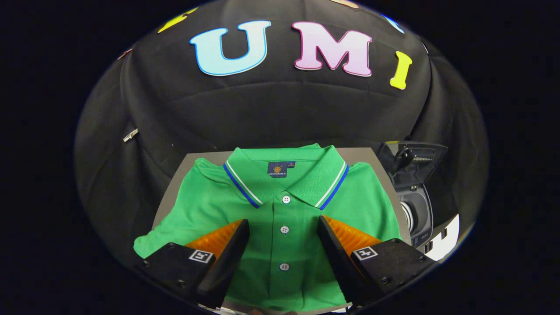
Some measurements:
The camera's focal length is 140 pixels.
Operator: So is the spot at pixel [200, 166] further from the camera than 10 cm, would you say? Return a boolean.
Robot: true
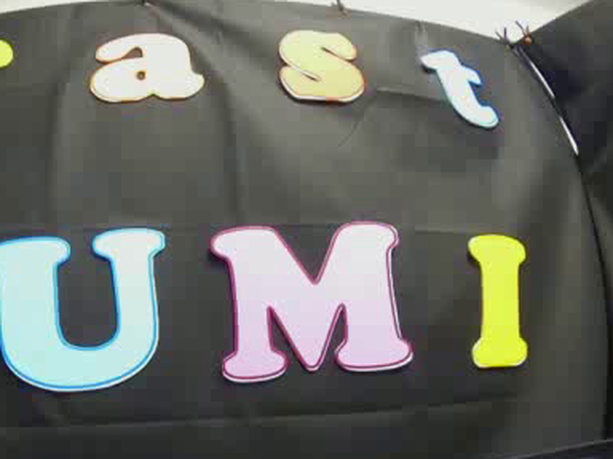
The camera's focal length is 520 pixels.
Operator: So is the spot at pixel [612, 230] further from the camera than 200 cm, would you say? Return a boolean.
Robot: false
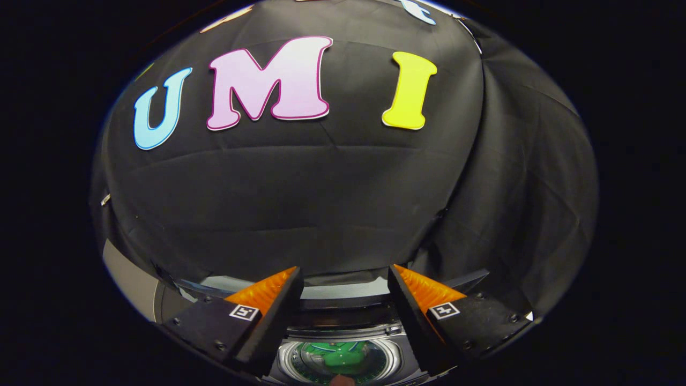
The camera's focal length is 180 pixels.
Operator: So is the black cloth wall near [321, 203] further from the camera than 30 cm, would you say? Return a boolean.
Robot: true
